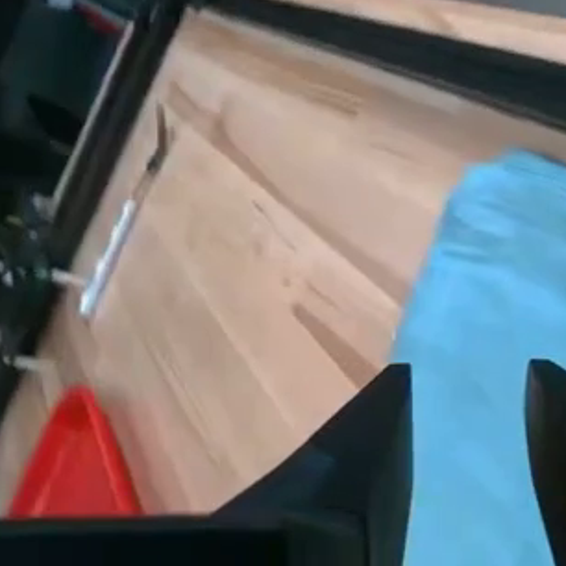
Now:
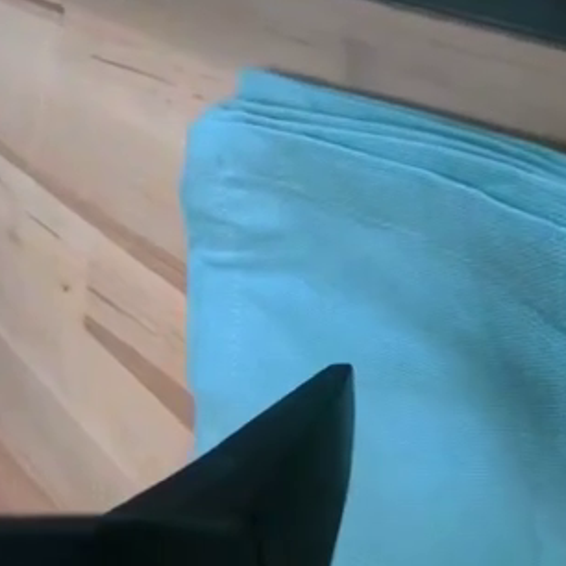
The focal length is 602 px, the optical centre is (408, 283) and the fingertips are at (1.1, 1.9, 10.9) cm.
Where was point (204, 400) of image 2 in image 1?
[405, 346]
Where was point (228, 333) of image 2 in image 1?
[444, 301]
